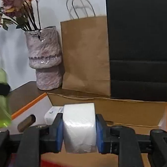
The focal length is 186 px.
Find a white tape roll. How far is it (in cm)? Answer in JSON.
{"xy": [79, 128], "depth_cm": 11.4}
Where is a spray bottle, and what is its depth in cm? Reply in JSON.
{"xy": [0, 110], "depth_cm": 22.6}
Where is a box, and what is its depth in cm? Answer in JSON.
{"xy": [116, 114], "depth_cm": 44.5}
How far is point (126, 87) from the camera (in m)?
0.57
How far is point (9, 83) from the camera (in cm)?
101.8
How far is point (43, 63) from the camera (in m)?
0.69
